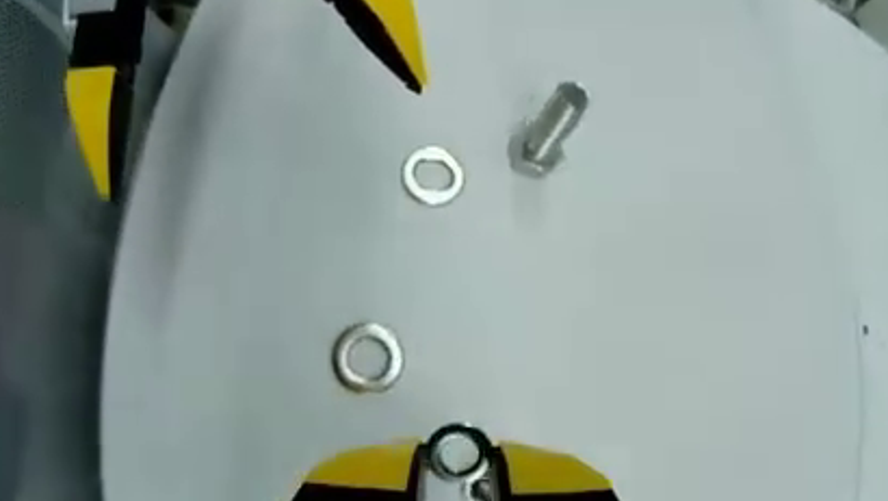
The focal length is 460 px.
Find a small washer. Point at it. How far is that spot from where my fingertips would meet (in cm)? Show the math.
Where the fingertips would meet: pixel (452, 457), depth ≈ 12.5 cm
Small washer: pixel (429, 155), depth ≈ 26.4 cm
Forward = object depth − fingertip depth = 26.4 − 12.5 = 13.9 cm
Right of the fingertips ≈ -0.9 cm
Down from the fingertips ≈ -11.5 cm
Total distance = √(forward² + right² + down²) = √(13.9² + (-0.9)² + (-11.5)²) = 18.1 cm
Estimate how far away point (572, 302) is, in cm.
25.1
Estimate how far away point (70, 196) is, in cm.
21.7
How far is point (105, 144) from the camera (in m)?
0.123
